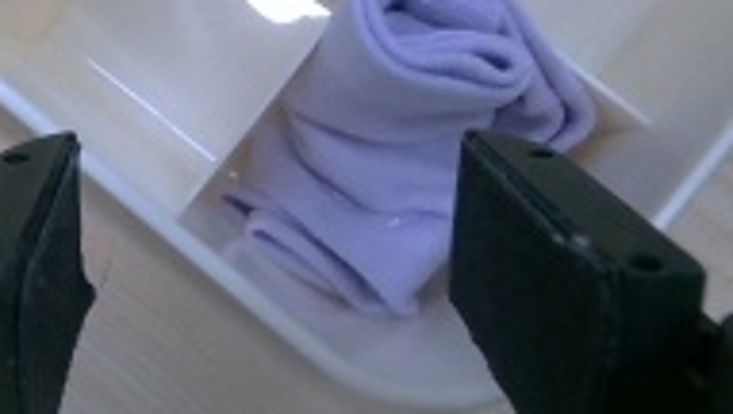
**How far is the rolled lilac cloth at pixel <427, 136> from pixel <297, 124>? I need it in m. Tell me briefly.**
The 3D distance between the rolled lilac cloth at pixel <427, 136> and pixel <297, 124> comes to 0.027 meters.

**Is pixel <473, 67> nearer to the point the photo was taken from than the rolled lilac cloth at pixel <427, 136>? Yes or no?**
yes

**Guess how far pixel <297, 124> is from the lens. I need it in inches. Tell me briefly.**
The estimated depth of pixel <297, 124> from the camera is 6.7 inches.

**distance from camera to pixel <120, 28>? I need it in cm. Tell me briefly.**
The z-distance from the camera to pixel <120, 28> is 19.6 centimeters.

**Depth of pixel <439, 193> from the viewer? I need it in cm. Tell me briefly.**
From where the picture was taken, pixel <439, 193> is about 17.2 centimeters away.

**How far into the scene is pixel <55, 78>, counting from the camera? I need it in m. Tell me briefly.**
The depth of pixel <55, 78> is 0.193 meters.

